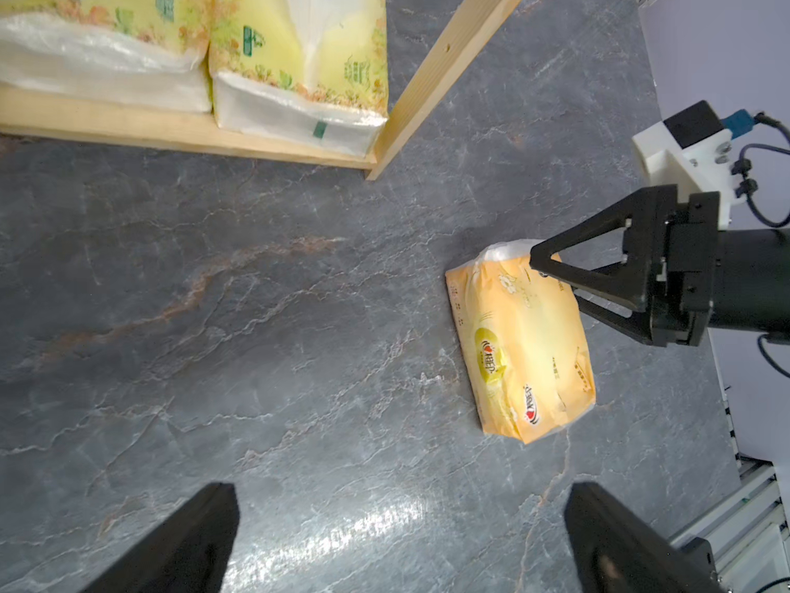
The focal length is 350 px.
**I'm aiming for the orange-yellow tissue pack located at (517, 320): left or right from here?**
Right.

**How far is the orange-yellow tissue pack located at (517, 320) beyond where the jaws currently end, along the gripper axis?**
16.2 centimeters.

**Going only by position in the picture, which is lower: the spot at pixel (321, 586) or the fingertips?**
The spot at pixel (321, 586).

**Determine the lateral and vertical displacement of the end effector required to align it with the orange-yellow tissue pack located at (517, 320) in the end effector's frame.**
Right 9.1 centimeters, down 4.0 centimeters.

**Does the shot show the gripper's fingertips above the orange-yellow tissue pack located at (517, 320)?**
No.

